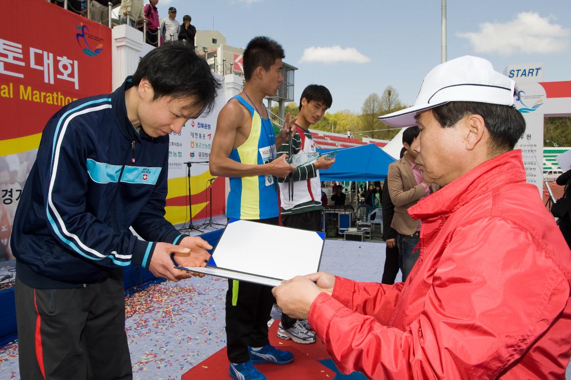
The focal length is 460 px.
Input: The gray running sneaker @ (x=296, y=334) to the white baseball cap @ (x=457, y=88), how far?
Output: Approximately 1.70 m
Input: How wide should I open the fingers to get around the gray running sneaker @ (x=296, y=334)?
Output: Approximately 0.11 m
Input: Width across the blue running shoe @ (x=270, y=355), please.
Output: Approximately 0.08 m
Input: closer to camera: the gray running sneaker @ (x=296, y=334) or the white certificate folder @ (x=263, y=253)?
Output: The white certificate folder
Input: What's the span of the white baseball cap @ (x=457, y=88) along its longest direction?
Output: Approximately 0.31 m
